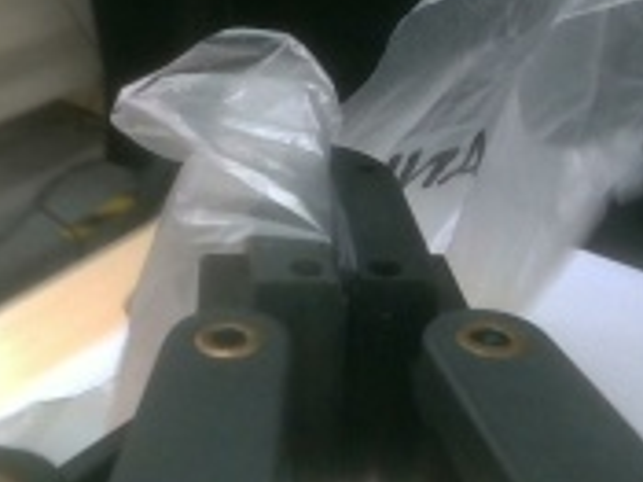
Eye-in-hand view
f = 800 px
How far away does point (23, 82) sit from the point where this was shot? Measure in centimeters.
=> Approx. 173.8 centimeters.
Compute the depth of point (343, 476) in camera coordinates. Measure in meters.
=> Approx. 0.088 meters.
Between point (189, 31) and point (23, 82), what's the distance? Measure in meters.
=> Approx. 0.426 meters.
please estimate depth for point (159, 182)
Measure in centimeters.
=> Approx. 188.5 centimeters.
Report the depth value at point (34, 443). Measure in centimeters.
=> Approx. 42.9 centimeters.
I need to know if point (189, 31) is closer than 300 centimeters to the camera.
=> Yes.
